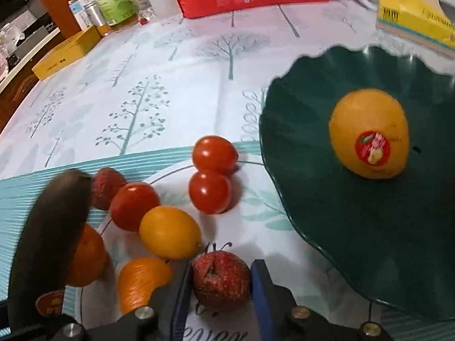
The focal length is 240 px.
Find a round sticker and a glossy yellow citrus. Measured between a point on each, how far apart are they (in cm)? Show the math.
Round sticker: at (369, 133), depth ≈ 10.5 cm
Glossy yellow citrus: at (170, 233), depth ≈ 12.8 cm
Difference in the image plane ≈ 11.6 cm
Depth difference = 12.8 - 10.5 = 2.3 cm
Distance = √(difference in the image plane² + depth difference²) = √(11.6² + 2.3²) = 11.8 cm
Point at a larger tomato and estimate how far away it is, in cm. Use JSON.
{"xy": [134, 205], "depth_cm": 14.5}
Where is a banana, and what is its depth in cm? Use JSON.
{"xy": [51, 240], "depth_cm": 8.8}
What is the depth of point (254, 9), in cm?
32.0
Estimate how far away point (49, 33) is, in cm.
107.9
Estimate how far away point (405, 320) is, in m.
0.10
